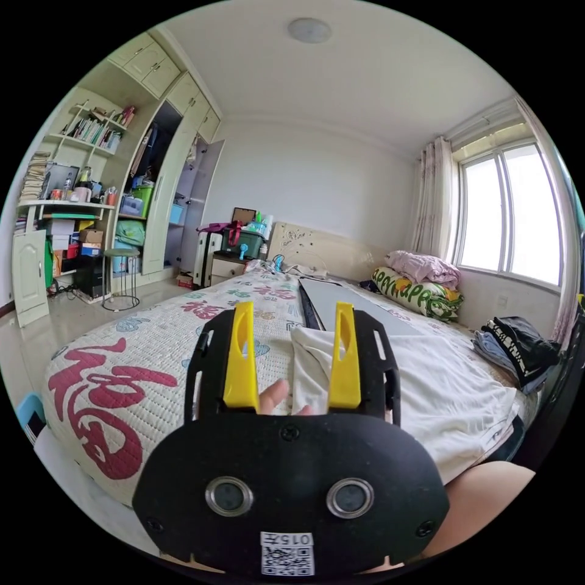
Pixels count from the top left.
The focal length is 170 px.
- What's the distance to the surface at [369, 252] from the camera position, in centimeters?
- 289.2 centimeters.
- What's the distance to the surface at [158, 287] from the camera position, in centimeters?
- 222.4 centimeters.
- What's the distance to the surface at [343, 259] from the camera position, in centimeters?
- 289.9 centimeters.
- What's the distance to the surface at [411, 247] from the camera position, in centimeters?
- 261.0 centimeters.
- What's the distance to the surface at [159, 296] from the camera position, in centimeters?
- 195.4 centimeters.
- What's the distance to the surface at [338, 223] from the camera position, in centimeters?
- 282.2 centimeters.
